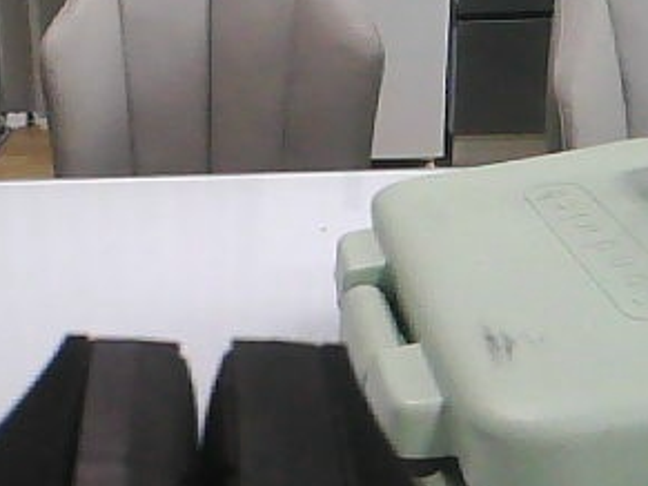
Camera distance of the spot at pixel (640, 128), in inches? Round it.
I'd estimate 55 inches.

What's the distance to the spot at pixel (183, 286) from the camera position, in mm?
About 712 millimetres.

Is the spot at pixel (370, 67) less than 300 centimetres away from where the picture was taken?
yes

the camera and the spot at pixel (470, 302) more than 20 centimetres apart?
yes

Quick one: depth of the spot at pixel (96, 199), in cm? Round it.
Estimated at 87 centimetres.

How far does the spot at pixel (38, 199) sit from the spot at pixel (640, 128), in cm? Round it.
Looks like 82 centimetres.

